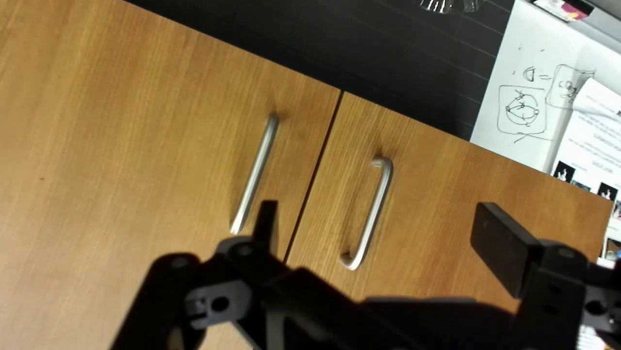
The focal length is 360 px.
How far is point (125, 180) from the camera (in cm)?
28.6
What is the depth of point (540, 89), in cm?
96.2
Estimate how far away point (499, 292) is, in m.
0.364
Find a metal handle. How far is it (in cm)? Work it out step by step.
Position in the image: (272, 120)
Edges: (234, 233), (275, 115)
Apparent size = √((275 - 234)² + (233 - 115)²) = 125 px
Actual size ≈ 9.9 cm
Distance = focal length × actual size / apparent size = 360 × 9.9 / 125 = 28.5 cm
